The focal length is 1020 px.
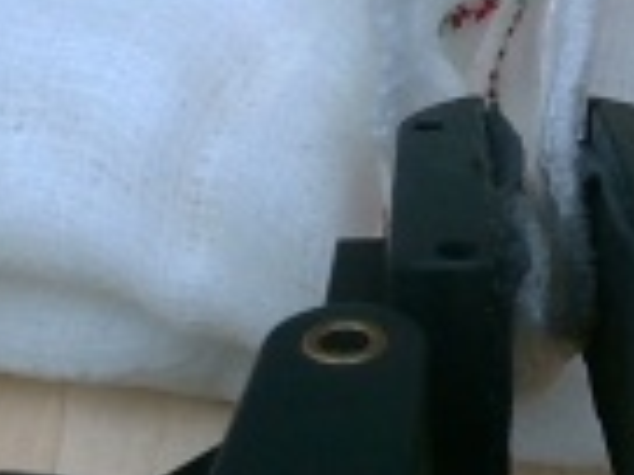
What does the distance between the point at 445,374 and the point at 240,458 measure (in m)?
0.021

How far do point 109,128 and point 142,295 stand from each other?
0.069ft

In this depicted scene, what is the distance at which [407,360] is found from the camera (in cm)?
7.2

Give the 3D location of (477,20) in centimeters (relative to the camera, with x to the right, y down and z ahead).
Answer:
(1.7, -2.3, 10.4)

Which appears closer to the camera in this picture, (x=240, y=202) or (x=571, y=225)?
(x=571, y=225)

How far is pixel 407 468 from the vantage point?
6.3 centimetres

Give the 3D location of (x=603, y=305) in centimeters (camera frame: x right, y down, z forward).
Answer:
(2.7, 0.6, 9.1)

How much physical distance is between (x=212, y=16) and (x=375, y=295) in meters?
0.058

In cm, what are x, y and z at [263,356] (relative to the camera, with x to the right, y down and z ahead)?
(-0.4, 0.9, 7.4)

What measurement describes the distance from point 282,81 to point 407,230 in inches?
1.98

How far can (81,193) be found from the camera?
0.128 meters

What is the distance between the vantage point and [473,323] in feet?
0.255

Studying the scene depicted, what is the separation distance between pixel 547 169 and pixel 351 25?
4.3cm

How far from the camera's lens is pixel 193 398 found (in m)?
0.143

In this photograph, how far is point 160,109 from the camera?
0.423 feet

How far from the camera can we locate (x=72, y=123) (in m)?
0.130

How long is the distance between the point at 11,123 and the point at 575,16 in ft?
0.236

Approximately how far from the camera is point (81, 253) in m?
0.129

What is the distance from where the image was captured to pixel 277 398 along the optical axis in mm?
70
